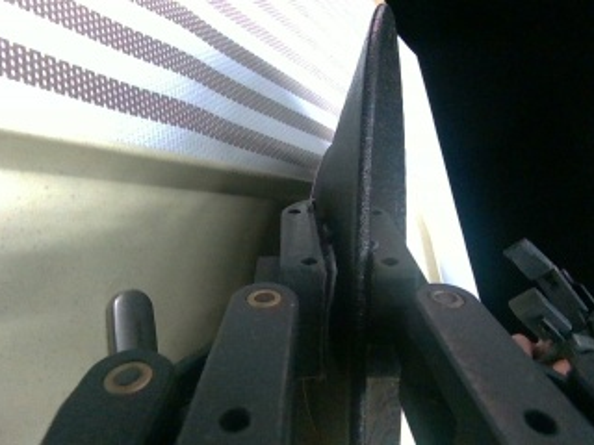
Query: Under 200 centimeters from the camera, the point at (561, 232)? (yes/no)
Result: Yes
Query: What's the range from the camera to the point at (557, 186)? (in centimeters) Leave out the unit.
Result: 107.2
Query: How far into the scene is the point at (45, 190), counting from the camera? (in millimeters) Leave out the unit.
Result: 99
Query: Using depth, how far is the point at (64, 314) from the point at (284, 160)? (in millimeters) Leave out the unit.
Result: 132
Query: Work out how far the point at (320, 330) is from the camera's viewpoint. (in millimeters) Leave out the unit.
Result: 84
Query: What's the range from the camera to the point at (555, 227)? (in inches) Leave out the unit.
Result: 42.2
